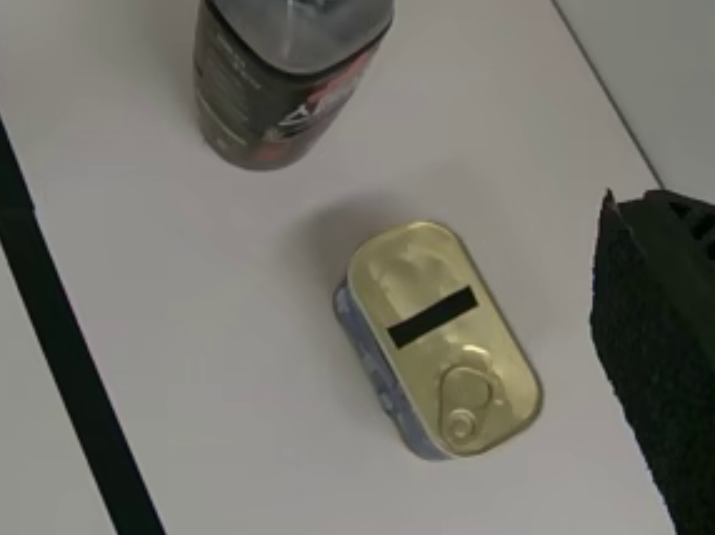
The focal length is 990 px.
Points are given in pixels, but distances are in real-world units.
Straight-line distance, pixel 433,366 to pixel 471,391? Answer in a sentence.
I'd say 0.019 m.
Straight-line distance, pixel 16,126 to pixel 553,1? Answer in a sentence.
I'd say 0.300 m.
Straight-line distance, pixel 416,466 to pixel 66,326? Answer in a sentence.
I'd say 0.168 m.
Say the depth of pixel 416,466. Tell me briefly.
Roughly 0.455 m.
What's the distance from my viewpoint to pixel 66,326? Tell me briefly.
Somewhere near 0.436 m.
